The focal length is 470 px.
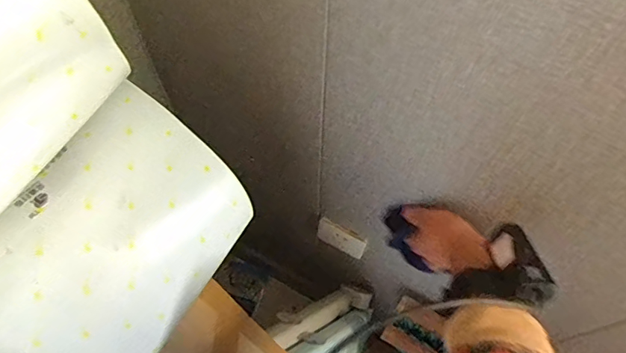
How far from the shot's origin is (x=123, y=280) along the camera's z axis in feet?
0.678

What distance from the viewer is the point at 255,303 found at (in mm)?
1223

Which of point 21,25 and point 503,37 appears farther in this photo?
point 503,37

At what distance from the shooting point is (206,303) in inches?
15.31

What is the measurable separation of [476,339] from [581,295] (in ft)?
0.919

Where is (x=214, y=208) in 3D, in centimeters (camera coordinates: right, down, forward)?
(-5.0, 1.6, 23.7)

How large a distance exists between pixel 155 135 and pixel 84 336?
0.093 meters

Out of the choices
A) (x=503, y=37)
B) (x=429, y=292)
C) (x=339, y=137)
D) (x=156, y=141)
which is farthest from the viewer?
(x=429, y=292)

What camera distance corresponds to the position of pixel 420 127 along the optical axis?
0.451m

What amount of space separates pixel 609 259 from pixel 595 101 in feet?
0.698

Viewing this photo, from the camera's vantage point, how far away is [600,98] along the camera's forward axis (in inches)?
12.65

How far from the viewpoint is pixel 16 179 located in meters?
0.176

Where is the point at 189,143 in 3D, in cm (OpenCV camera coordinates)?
(-6.1, -1.6, 23.0)

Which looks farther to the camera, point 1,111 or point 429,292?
point 429,292

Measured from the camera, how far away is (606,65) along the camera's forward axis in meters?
0.300

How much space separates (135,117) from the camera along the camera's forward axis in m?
0.222

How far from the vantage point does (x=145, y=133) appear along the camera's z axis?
0.221m

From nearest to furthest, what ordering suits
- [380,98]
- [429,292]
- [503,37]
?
[503,37], [380,98], [429,292]

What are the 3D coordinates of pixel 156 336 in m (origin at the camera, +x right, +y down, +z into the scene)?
(-0.075, 0.076, 0.223)

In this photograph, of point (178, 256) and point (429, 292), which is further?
point (429, 292)

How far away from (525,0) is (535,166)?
16.8 cm

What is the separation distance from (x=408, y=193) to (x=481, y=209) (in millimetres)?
93

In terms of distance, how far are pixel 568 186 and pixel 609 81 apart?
0.424 ft
